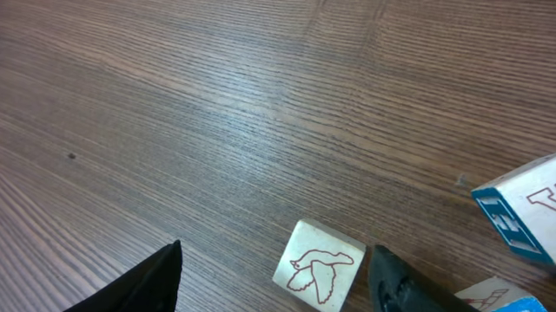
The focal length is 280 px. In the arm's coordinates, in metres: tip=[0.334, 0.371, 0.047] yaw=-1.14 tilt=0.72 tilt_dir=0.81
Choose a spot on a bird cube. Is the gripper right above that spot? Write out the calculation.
Bird cube: pixel (323, 255)
Spot straight below the gripper: (294, 250)
Gap right in the image ≈ 0.012 m
Gap up in the image ≈ -0.001 m
Image right, in the arm's axes = (cos(yaw), sin(yaw)) = (cos(-1.14), sin(-1.14)) = (0.418, -0.909)
Image up, in the arm's axes = (-sin(yaw), cos(yaw)) = (0.909, 0.418)
Move = gap right · image right + gap up · image up = 0.012 · (0.418, -0.909) + (-0.001) · (0.909, 0.418) = (0.004, -0.011) m
New position = tip + move = (0.334, 0.371) + (0.004, -0.011) = (0.338, 0.360) m
Length of the move = √(0.004² + (-0.011)²) = 0.012 m
Lined up (within 0.02 m)? 0.012 < 0.02, so yes
